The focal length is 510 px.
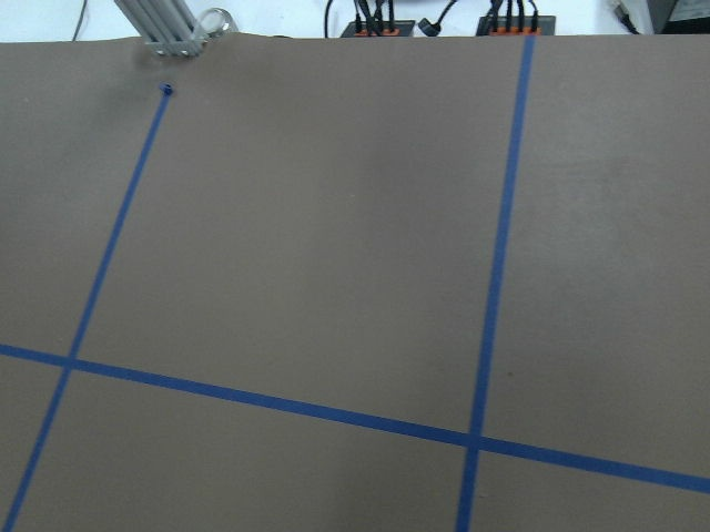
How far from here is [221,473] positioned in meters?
0.437

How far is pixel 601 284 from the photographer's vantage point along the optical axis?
42.2 cm

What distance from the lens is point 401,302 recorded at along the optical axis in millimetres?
454

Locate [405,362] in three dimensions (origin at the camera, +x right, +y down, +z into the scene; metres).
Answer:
(0.042, 0.084, 0.435)

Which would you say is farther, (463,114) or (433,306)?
(463,114)

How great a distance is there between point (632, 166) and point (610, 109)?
0.207ft

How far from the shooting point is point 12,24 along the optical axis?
877 mm

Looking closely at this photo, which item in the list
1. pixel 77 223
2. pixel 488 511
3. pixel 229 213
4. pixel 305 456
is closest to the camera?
pixel 488 511

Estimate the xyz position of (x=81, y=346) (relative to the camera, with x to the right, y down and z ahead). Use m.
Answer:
(-0.274, 0.082, 0.511)

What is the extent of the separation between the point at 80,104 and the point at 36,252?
0.195 metres

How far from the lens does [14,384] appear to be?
0.513 m

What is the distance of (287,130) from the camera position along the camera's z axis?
547 millimetres

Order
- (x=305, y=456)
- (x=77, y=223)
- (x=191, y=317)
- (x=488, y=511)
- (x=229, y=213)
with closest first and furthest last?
(x=488, y=511) → (x=305, y=456) → (x=191, y=317) → (x=229, y=213) → (x=77, y=223)

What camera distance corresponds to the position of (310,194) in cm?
51.3

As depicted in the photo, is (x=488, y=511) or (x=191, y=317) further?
(x=191, y=317)

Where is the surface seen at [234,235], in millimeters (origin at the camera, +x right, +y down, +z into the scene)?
(-123, -29, 516)

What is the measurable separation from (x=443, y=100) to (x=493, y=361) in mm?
265

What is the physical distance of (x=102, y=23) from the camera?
0.829m

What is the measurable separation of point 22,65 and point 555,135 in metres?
0.678

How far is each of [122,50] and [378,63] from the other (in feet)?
1.111

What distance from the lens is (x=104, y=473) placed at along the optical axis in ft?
1.509

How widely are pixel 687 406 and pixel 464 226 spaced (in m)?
0.221

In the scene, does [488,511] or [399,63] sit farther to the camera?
[399,63]
